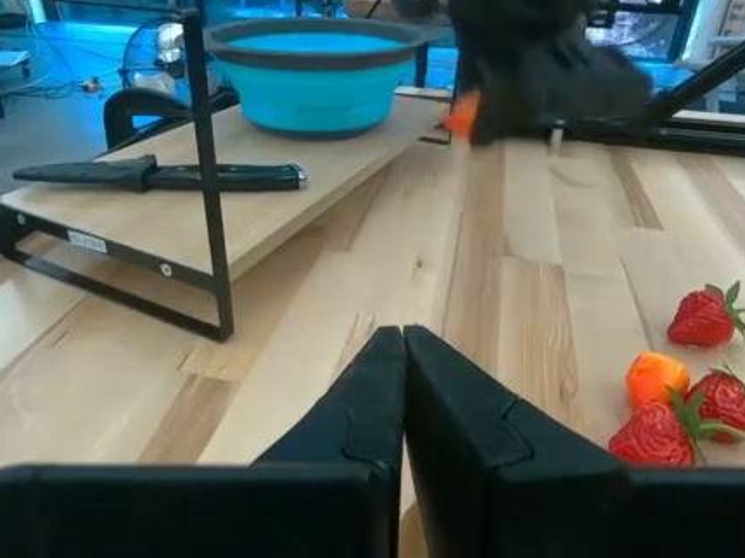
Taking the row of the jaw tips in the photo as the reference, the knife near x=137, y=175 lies above it.
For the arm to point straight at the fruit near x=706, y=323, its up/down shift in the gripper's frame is 9.6 centimeters down.
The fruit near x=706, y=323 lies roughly 29.3 centimeters from the fingertips.
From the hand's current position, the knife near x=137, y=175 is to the left.
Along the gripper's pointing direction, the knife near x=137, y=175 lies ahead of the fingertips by 29.0 centimeters.
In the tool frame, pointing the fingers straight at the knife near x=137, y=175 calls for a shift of 16.6 centimeters left and 2.7 centimeters down.
